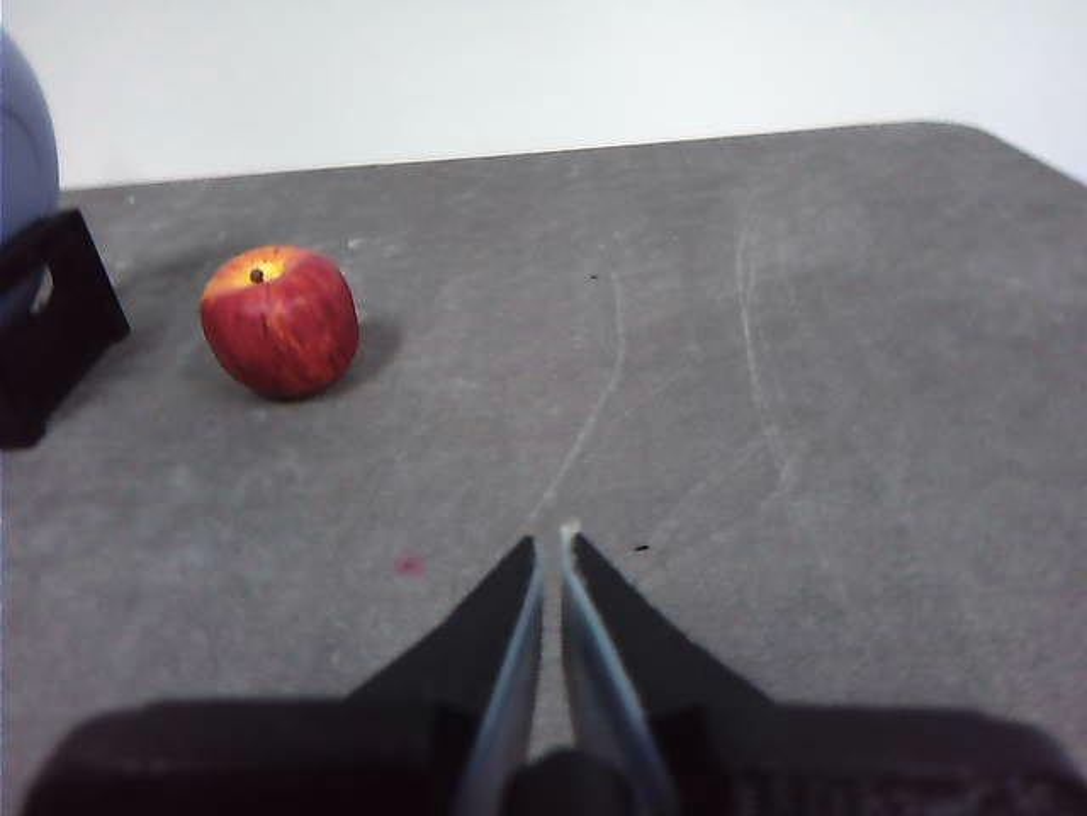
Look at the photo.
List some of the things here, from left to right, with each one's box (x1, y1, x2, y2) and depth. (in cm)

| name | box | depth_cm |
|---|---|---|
| black plastic stand | [0, 211, 129, 449] | 39.6 |
| blue ball | [0, 32, 59, 326] | 40.2 |
| red apple | [200, 246, 360, 398] | 35.8 |

